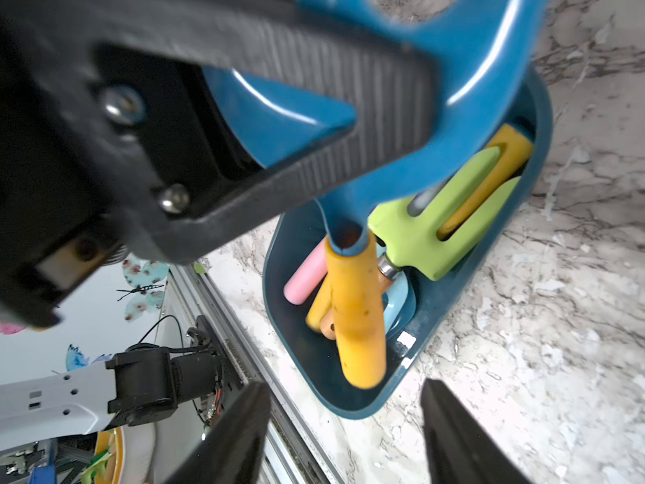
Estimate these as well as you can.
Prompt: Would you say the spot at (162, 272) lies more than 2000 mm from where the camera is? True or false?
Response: false

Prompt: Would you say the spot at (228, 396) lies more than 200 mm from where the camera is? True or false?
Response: true

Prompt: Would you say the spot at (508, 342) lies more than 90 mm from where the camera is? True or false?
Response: true

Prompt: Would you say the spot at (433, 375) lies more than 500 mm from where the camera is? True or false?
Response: false

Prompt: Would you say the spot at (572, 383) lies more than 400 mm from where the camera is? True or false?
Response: false

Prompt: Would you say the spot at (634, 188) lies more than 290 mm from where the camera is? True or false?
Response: false

